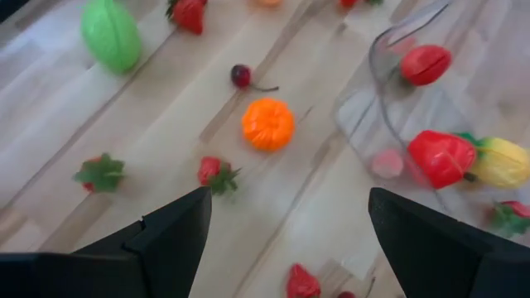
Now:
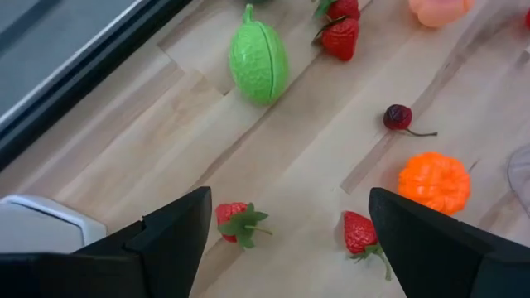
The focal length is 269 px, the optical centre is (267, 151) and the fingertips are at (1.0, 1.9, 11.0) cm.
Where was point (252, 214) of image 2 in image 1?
[108, 162]
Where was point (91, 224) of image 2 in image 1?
out of view
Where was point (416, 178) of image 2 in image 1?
[251, 118]
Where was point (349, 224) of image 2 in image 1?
[203, 164]
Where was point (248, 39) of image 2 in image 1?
[96, 15]
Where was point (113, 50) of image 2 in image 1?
out of view
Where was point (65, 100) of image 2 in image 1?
out of view
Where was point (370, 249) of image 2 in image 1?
[219, 179]
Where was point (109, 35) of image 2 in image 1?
out of view
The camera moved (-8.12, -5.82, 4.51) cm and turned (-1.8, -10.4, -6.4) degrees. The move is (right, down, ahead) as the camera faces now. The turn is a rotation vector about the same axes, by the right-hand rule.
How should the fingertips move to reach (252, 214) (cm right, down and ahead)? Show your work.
In image 1: (108, 162)
Lens distortion: small
With the camera's turn undone = (108, 162) rotated by (1.8, 10.4, 6.4) degrees = (168, 139)
Disparity in x = 168 − 252 = -84 px
Pixels from centre = 168 − 267 = -99 px
Depth = (focal length × move right − pixels from centre × move ahead) / disparity = (269 × (-8.12) − (-99) × 4.51) / (-84) = (-2184.28 − (-446.49)) / (-84) = -1737.79 / (-84) = 20.7 cm
Right of the camera = (x − centre x) × depth / focal length = (252 − 267) × 20.7 / 269 = -1.2 cm
Down from the camera = (y − centre y) × depth / focal length = (214 − 151) × 20.7 / 269 = 4.8 cm
From the fingertips = (right, down, depth) − fingertips = (-1.2, 4.8, 20.7) − (1.0, 1.9, 11.0) = (-2.2, 2.9, 9.7) cm
If I closed now, would that point be between the fingertips? no
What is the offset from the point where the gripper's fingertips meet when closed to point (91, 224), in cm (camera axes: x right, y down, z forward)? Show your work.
In image 1: out of view, so can't triangulate
Estimated depth ≈ 21.6 cm
Right of the camera ≈ -14.3 cm
Down from the camera ≈ 5.9 cm
From the fingertips = (right, down, depth) − fingertips = (-14.3, 5.9, 21.6) − (1.0, 1.9, 11.0) = (-15.3, 4.0, 10.6) cm
If I closed now, would that point be between the fingertips? no
